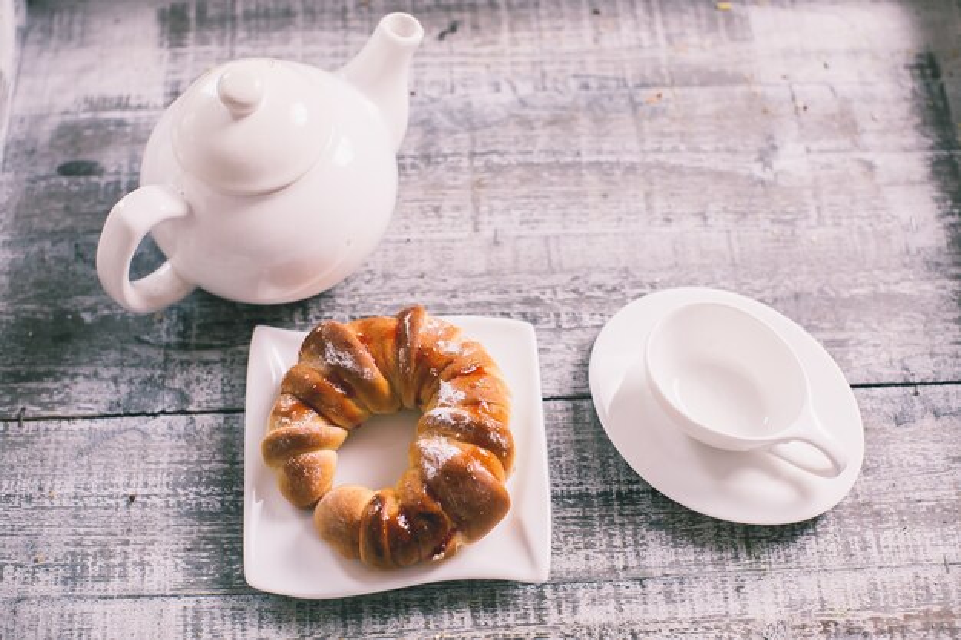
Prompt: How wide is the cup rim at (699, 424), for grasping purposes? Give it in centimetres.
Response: 9.1cm

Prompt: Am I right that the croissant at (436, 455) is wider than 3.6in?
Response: yes

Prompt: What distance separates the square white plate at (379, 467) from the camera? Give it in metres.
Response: 0.836m

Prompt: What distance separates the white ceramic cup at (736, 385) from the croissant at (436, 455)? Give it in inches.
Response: 7.4in

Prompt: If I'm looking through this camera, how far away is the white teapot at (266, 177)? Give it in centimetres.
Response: 77.9cm

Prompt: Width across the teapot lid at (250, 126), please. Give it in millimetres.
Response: 80mm

